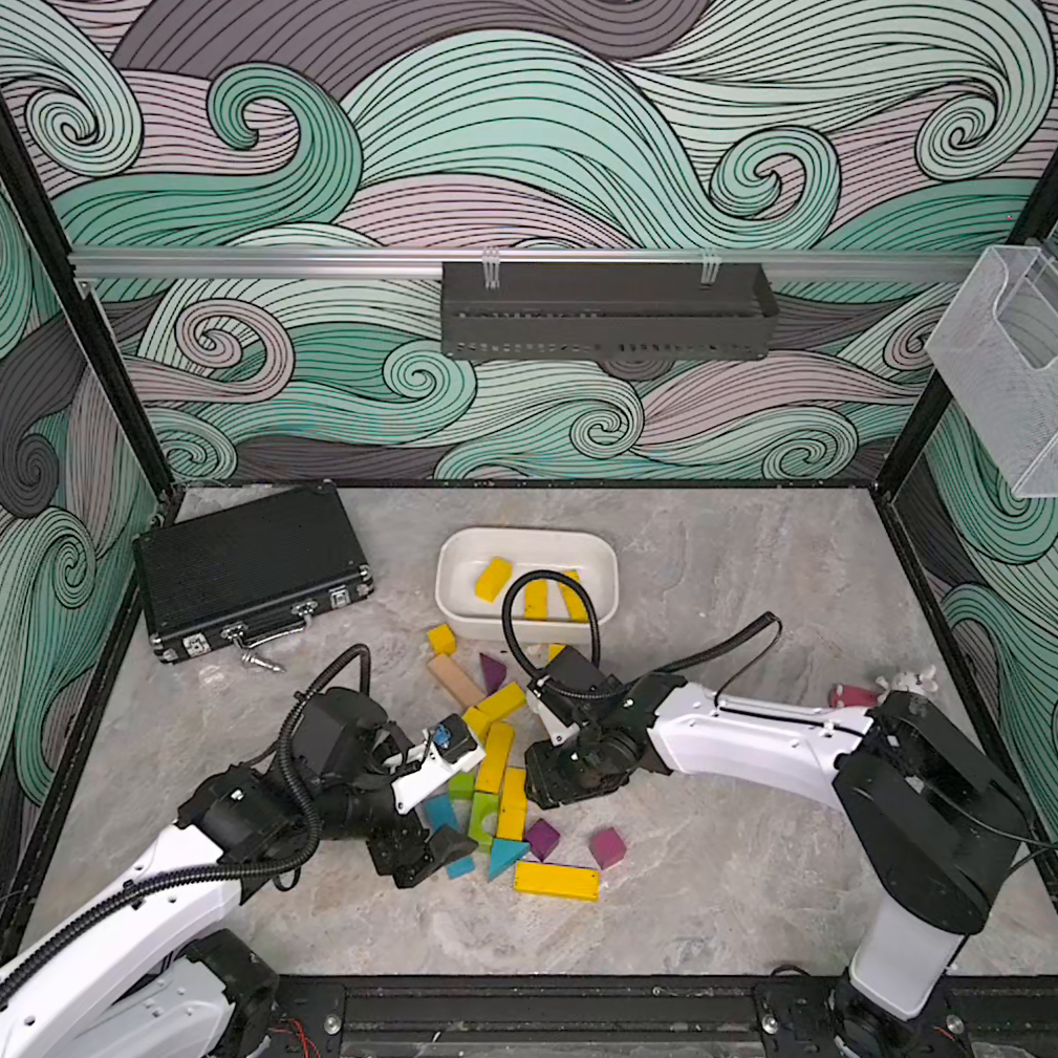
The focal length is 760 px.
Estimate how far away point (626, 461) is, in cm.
125.9
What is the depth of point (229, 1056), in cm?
66.8
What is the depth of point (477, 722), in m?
0.938
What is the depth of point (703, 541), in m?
1.170
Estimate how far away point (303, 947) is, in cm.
80.2
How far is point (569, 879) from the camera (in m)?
0.835
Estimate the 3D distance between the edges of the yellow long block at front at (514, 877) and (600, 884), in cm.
9.5
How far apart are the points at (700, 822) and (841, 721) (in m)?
0.414
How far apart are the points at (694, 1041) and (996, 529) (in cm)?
75.6
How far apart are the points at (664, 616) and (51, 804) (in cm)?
83.0
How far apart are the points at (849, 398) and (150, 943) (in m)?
1.129
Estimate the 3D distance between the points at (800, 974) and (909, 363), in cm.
83.1
